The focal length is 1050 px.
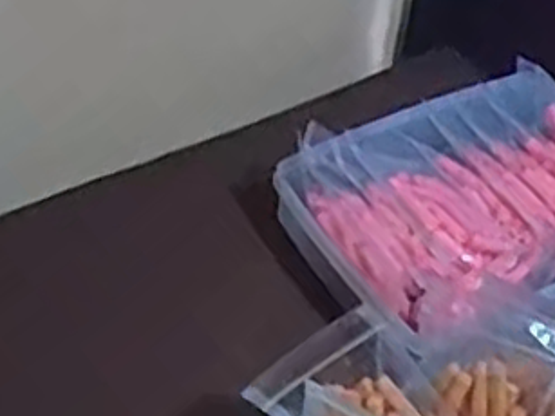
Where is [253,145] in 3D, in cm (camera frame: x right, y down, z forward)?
(-2.2, -6.0, 100.3)

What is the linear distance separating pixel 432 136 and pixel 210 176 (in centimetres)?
21.4

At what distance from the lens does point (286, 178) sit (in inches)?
33.88

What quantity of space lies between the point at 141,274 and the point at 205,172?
0.115 meters

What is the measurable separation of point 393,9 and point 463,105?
0.303 metres

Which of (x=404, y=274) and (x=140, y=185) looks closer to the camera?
(x=404, y=274)

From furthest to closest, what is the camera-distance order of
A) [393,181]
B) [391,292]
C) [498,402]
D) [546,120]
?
[546,120] > [393,181] > [391,292] > [498,402]

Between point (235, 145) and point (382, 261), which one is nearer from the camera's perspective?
point (382, 261)

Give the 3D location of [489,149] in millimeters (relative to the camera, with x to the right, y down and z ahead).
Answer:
(191, -53, 942)

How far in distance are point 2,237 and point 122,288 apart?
143 mm

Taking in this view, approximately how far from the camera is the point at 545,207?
2.905ft

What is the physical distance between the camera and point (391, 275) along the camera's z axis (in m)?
0.772

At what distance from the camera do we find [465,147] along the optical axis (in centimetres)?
93.9

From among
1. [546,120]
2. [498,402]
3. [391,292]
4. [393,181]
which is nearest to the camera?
[498,402]

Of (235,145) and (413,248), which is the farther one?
(235,145)

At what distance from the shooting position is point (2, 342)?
0.967 metres

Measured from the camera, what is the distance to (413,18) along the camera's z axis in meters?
1.239

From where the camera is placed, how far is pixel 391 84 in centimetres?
109.3

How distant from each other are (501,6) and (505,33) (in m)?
0.037

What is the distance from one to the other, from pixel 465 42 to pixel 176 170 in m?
0.450

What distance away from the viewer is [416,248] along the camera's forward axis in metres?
0.822

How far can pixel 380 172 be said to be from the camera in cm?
91.4

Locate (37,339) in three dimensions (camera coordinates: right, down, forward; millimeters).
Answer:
(-224, 122, 984)
